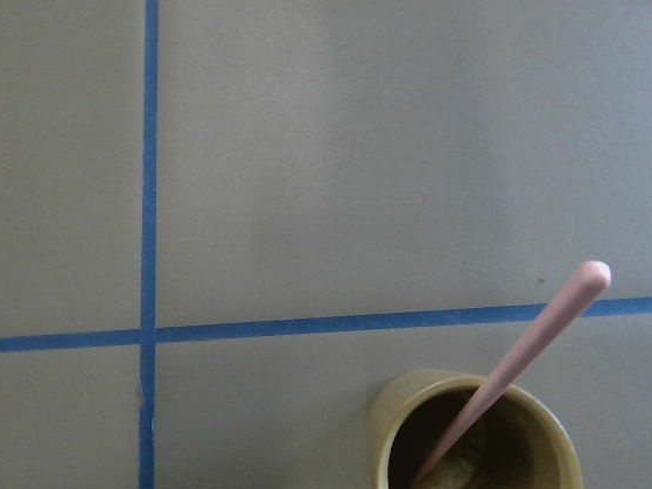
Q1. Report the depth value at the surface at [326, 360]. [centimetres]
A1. 35.2 centimetres

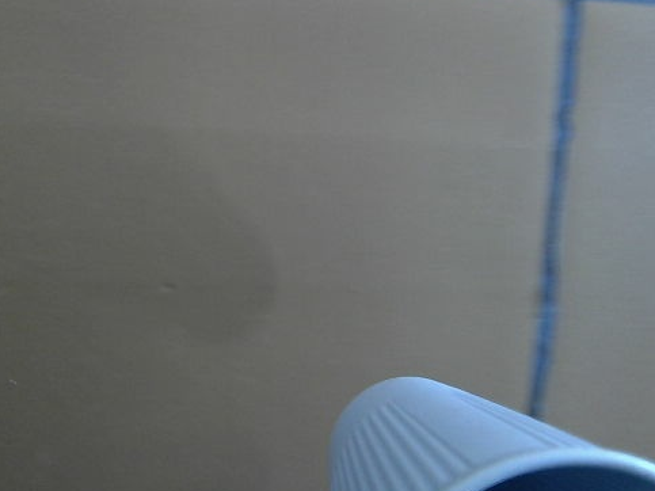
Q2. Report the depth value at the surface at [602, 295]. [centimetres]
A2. 34.3 centimetres

